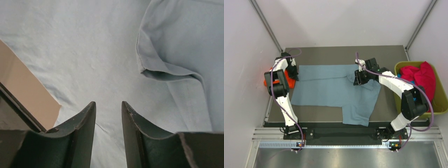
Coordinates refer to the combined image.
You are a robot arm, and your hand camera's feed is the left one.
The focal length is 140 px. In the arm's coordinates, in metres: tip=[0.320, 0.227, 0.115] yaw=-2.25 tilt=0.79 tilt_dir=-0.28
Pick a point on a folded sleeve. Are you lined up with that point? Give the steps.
Folded sleeve: pixel (168, 66)
Where the gripper would land if lowered straight down: (130, 88)
Gap right in the picture: about 0.059 m
Gap up in the picture: about 0.039 m
Picture right, in the arm's axes = (cos(yaw), sin(yaw)) = (cos(-2.25), sin(-2.25)) = (-0.628, -0.778)
Picture up, in the arm's axes = (-sin(yaw), cos(yaw)) = (0.778, -0.628)
Move = gap right * picture right + gap up * picture up = 0.059 * (-0.628, -0.778) + 0.039 * (0.778, -0.628) = (-0.007, -0.070) m
Goal = tip + move = (0.320, 0.227) + (-0.007, -0.070) = (0.313, 0.157) m
Length of the move = sqrt((-0.007)^2 + (-0.070)^2) = 0.070 m
Lined up (within 0.02 m)? 0.070 >= 0.02, so no
